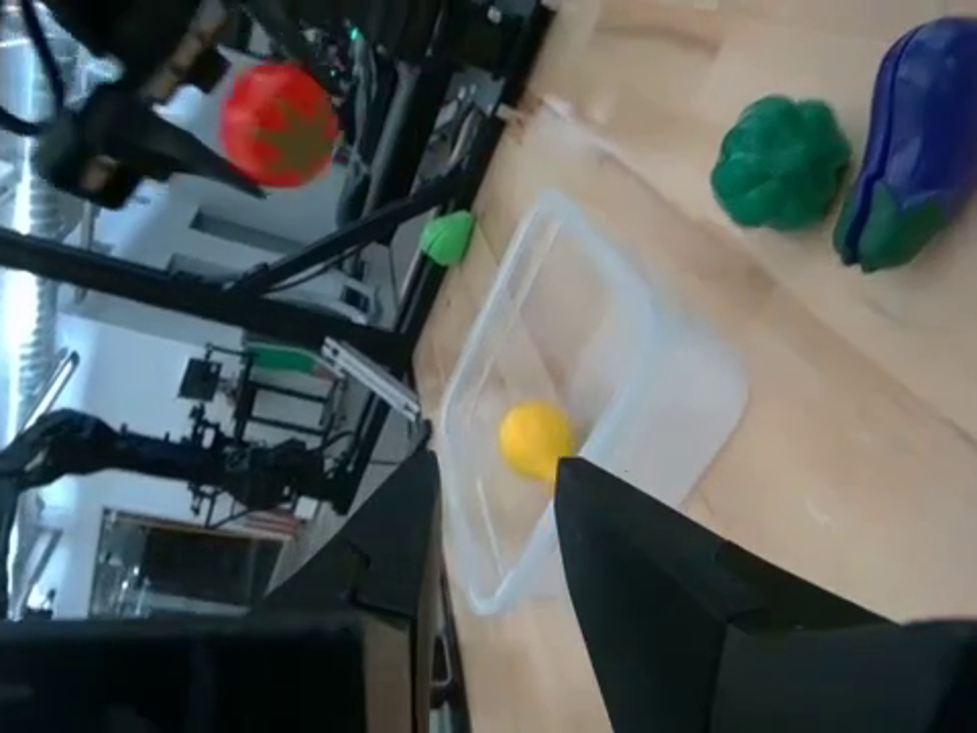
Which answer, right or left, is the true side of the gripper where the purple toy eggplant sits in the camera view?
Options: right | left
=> right
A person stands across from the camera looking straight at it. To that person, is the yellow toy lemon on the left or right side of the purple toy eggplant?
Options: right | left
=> right
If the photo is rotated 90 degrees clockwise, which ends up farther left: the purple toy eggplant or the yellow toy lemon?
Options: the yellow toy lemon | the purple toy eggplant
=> the yellow toy lemon
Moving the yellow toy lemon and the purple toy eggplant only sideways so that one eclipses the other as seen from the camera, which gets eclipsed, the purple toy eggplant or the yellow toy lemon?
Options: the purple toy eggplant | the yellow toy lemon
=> the yellow toy lemon
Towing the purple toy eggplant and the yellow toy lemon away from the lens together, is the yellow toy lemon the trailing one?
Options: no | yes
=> no
